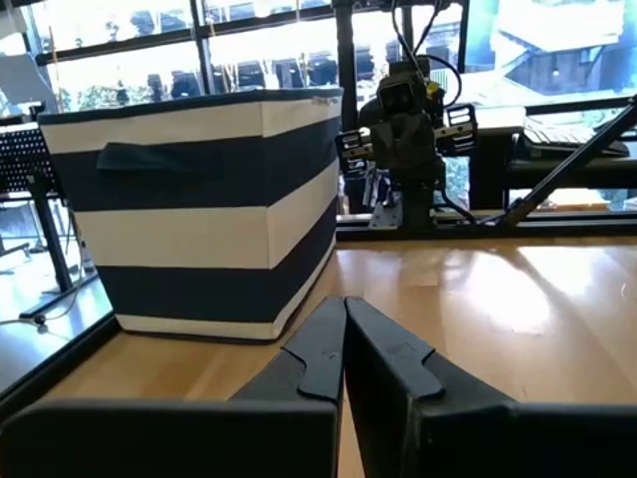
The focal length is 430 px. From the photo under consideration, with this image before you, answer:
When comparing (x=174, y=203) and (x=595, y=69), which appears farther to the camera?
(x=595, y=69)

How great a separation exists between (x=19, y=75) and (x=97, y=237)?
12.219 ft

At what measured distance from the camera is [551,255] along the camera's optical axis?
2.121 feet

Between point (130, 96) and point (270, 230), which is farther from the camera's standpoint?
point (130, 96)

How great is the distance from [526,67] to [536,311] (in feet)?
10.409

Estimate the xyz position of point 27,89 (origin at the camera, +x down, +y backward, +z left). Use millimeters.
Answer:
(-1197, -3275, 2334)

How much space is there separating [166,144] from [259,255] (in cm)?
13.7

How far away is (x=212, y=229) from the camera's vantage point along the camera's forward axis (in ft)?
1.378

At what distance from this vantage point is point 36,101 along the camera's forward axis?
10.898ft

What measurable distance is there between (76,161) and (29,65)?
3681 millimetres

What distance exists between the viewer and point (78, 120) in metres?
0.406

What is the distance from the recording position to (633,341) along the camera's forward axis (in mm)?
430

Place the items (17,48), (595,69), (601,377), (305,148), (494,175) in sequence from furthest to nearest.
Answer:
(17,48)
(595,69)
(494,175)
(305,148)
(601,377)

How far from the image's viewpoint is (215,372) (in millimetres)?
425

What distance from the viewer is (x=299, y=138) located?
0.458 meters

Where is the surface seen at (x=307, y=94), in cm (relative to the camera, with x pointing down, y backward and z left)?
(-15.4, -45.9, 1.3)

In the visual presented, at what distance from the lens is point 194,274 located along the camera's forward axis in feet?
1.470

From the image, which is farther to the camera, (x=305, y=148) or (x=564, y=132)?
(x=564, y=132)

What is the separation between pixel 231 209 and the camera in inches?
16.01

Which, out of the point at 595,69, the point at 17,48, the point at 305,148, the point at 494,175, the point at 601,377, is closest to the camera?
the point at 601,377

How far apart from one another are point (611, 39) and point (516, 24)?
62.7 cm

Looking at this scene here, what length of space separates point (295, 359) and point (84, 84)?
14.108 feet

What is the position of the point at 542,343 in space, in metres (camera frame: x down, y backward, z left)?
(0.104, -0.438, -0.222)
